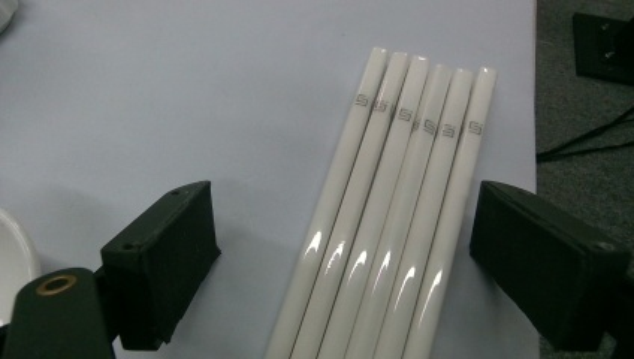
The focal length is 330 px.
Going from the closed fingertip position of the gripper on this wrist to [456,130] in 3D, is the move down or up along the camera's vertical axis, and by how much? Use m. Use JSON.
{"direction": "up", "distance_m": 0.024}

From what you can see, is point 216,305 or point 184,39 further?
point 184,39

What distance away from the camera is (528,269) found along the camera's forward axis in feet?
0.226

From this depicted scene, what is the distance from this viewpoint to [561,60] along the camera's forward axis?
1.097m

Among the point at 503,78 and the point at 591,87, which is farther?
the point at 591,87

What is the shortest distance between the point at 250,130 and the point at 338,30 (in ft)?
0.214

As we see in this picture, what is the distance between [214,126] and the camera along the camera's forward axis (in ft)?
0.405

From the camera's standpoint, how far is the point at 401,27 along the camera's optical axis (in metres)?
0.148

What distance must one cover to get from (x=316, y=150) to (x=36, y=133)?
0.106m

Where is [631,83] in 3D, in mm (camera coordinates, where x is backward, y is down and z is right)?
(-1040, -309, 1015)

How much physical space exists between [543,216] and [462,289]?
3.9cm

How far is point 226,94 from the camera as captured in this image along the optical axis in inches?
5.14

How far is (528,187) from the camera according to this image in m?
0.112

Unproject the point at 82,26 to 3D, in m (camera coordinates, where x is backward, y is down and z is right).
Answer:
(-0.149, -0.071, -0.108)

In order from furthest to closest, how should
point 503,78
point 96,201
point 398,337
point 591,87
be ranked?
point 591,87 > point 503,78 > point 96,201 > point 398,337

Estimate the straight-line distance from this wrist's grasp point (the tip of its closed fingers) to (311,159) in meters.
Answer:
0.018

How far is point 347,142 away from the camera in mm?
113

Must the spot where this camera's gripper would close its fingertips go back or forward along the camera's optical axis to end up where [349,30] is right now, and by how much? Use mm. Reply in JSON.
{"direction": "forward", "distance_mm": 35}

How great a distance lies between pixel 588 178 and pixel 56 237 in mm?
1148

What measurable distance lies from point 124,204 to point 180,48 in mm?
74

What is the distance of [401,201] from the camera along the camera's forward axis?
10.3 centimetres

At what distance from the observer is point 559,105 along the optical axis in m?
1.008

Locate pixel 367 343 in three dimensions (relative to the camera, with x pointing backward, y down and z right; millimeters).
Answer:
(-86, 44, 14)

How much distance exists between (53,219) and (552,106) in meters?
1.243

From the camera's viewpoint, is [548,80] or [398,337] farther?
[548,80]

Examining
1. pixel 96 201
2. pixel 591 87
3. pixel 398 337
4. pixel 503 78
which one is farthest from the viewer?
pixel 591 87

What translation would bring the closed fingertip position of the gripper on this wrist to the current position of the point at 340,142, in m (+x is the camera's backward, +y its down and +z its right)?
(-0.001, -0.019, 0.000)
